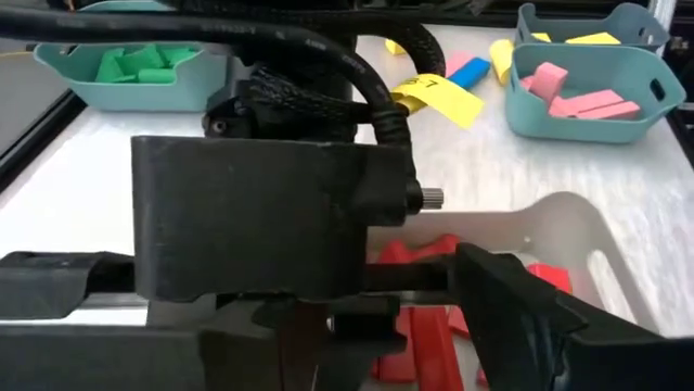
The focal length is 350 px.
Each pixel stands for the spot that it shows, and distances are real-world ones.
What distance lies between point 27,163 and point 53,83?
14.9 cm

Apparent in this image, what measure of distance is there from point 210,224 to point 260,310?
0.072ft

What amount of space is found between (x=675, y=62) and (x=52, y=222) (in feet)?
2.943

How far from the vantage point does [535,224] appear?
0.915 ft

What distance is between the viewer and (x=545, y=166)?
0.383 meters

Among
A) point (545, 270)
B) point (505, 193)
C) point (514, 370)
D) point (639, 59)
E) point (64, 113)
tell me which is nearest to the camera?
point (514, 370)

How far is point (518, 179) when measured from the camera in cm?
37.2

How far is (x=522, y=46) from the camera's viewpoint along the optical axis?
409 mm

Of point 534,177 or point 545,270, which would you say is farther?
point 534,177

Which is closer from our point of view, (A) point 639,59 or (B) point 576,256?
(B) point 576,256

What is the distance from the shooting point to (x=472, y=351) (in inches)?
10.32

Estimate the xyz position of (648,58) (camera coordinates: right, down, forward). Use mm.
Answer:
(344, -162, 400)

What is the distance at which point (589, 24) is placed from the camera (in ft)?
1.590

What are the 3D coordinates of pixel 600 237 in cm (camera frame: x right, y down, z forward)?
(17.7, 2.7, 24.6)

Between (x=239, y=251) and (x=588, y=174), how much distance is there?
16.25 inches

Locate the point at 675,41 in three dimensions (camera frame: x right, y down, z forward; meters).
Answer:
(0.519, -0.251, 0.556)

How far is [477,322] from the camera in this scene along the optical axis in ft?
0.286

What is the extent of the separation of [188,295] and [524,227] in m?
0.272

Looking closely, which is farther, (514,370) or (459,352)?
(459,352)

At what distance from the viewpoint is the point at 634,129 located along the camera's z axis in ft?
1.237

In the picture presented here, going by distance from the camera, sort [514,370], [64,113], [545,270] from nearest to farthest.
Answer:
1. [514,370]
2. [545,270]
3. [64,113]

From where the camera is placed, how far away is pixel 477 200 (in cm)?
35.5

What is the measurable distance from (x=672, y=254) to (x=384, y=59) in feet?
1.356
